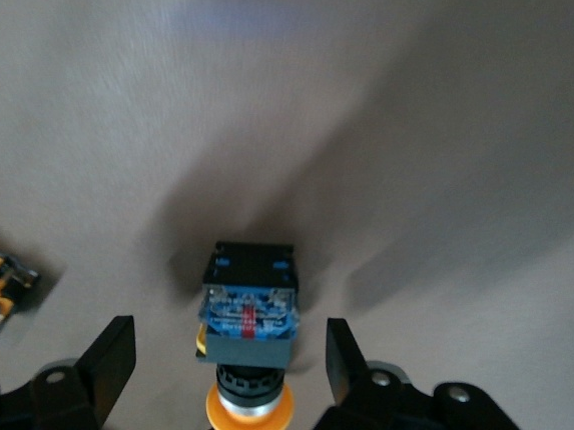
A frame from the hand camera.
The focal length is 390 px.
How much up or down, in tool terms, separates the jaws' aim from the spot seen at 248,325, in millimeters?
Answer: 13 up
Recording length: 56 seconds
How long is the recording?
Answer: The recording is 56 seconds long.
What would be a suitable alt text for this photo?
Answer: A robot gripper's two black fingers on either side of a blue, black and orange component on a plain grey surface.
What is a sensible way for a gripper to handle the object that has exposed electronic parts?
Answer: Grip gently, avoiding the exposed parts
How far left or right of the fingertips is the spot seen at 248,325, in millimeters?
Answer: 7 right
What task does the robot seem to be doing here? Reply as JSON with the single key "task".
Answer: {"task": "reaching to grasp the object between the gripper's fingers"}
